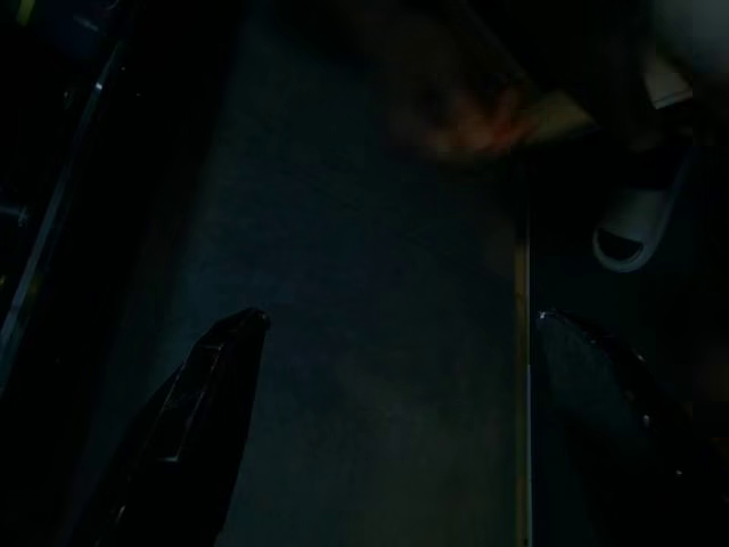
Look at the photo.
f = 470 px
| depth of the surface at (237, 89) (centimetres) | 53.2 |
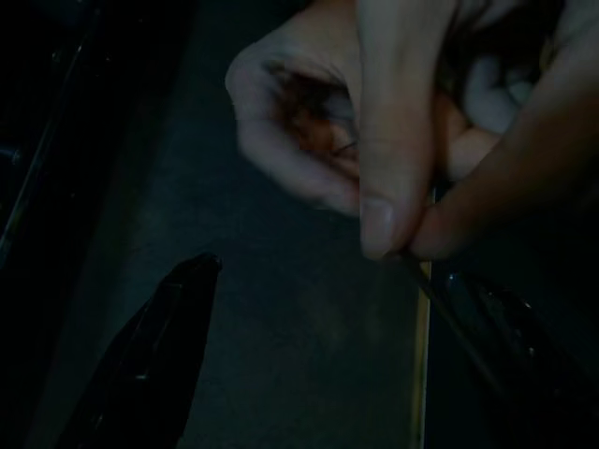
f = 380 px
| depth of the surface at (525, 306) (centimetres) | 8.7 |
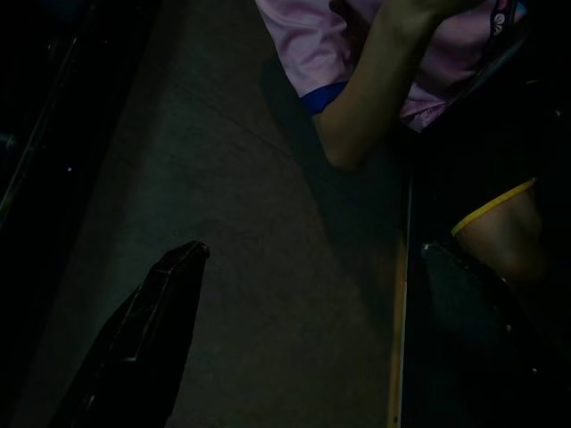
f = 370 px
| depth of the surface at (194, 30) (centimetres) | 55.3 |
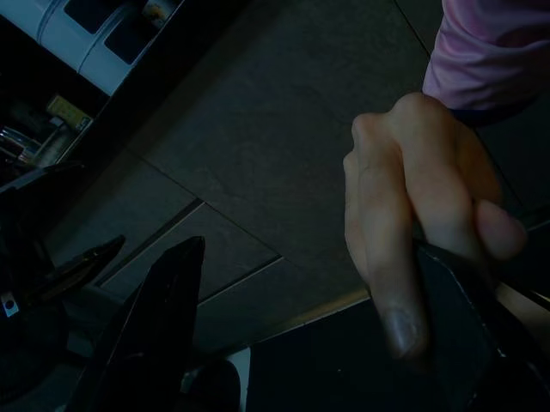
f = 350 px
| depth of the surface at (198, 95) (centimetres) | 57.3 |
